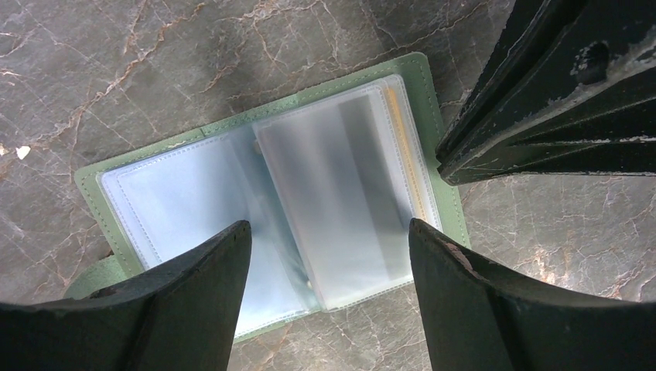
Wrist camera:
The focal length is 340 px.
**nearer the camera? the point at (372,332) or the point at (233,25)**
The point at (233,25)

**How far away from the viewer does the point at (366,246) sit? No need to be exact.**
153 millimetres

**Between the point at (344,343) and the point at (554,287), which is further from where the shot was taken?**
The point at (344,343)

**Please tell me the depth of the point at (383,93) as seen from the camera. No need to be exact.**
140 millimetres

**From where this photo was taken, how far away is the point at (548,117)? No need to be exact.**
87 millimetres

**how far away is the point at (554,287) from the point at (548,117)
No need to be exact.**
43 millimetres

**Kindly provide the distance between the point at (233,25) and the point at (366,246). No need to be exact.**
111 millimetres

